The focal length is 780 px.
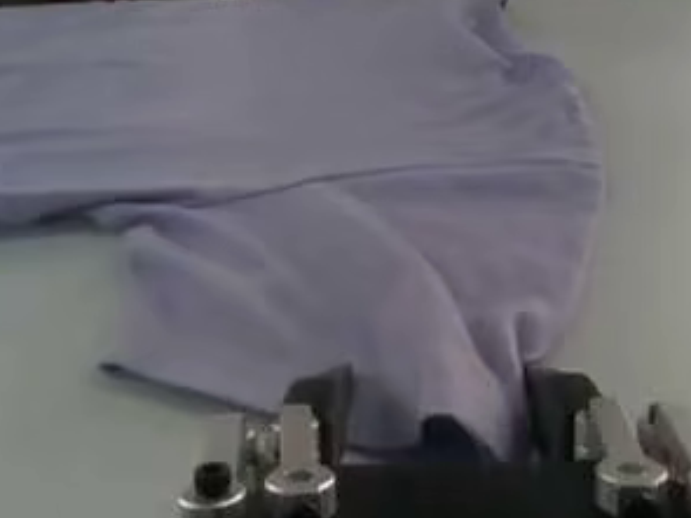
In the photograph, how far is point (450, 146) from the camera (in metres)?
0.37

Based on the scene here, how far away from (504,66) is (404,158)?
0.13m

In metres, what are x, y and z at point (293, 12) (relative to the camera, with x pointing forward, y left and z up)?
(0.554, 0.036, 0.176)

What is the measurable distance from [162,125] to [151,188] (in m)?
0.08

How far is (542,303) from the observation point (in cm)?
26.4

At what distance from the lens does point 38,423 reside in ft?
0.81

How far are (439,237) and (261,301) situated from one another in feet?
0.25

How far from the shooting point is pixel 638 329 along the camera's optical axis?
264 millimetres

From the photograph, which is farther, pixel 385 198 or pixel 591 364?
pixel 385 198

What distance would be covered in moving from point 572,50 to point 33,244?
1.110ft

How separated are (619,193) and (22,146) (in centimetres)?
28.9

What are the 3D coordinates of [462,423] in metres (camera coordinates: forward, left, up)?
(0.234, -0.036, -0.049)

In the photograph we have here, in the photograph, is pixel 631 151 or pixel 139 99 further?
pixel 139 99

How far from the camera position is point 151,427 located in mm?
241

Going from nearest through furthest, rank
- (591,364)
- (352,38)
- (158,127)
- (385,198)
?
(591,364), (385,198), (158,127), (352,38)

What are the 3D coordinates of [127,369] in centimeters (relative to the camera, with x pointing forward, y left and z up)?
(25.8, 6.9, -3.5)

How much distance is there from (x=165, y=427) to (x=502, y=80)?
28.5cm

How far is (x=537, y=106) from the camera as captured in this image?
1.321 ft

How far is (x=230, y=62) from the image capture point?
483mm

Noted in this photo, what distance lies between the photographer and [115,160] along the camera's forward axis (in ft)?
1.23

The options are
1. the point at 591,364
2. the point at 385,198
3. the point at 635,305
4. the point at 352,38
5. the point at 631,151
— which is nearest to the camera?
the point at 591,364

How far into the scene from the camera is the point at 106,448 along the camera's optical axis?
9.29 inches

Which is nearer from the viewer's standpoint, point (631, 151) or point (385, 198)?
point (385, 198)
